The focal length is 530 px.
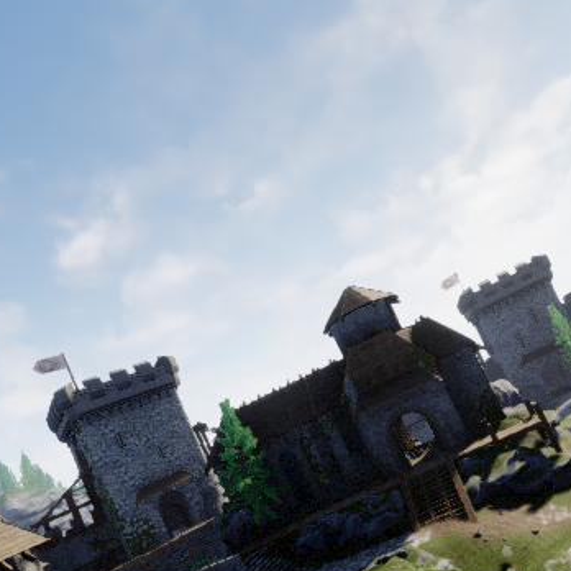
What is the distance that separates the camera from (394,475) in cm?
3268

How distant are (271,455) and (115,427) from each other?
818 inches

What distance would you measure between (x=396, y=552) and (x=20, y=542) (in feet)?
57.7

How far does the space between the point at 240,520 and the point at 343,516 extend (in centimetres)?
815

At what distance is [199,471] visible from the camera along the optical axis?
53.3 meters

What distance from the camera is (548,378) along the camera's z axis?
69579 millimetres

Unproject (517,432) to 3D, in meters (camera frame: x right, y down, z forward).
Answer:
(13.72, 8.72, 28.73)

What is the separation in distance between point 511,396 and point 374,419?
49.6 feet

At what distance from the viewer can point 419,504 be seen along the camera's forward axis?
90.6ft

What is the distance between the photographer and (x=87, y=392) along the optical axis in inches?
2053

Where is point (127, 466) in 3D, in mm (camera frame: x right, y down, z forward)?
(-15055, 17808, 50819)

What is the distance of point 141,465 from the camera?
51.4 m

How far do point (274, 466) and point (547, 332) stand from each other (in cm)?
4429

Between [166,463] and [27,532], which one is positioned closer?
[27,532]

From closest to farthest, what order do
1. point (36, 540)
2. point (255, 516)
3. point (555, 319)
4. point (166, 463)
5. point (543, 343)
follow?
1. point (36, 540)
2. point (255, 516)
3. point (166, 463)
4. point (555, 319)
5. point (543, 343)

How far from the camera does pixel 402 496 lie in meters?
29.4

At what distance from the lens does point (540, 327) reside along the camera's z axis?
63.8m

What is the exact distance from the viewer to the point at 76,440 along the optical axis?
55.9 meters

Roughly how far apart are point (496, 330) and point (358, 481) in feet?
124

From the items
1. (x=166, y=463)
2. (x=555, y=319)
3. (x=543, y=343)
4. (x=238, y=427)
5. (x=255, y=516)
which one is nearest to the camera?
(x=255, y=516)

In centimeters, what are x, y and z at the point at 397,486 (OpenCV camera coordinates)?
(695, 1248, 3041)

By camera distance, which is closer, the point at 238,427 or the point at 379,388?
the point at 379,388
